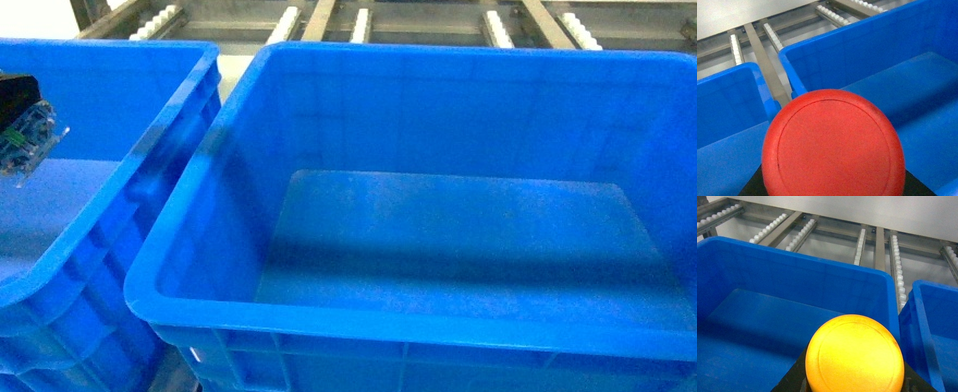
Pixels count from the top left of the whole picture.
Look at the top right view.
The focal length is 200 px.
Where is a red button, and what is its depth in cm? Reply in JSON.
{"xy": [832, 144], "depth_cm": 6.9}
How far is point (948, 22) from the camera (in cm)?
46.9
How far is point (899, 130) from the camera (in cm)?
39.3
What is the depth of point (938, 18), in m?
0.480
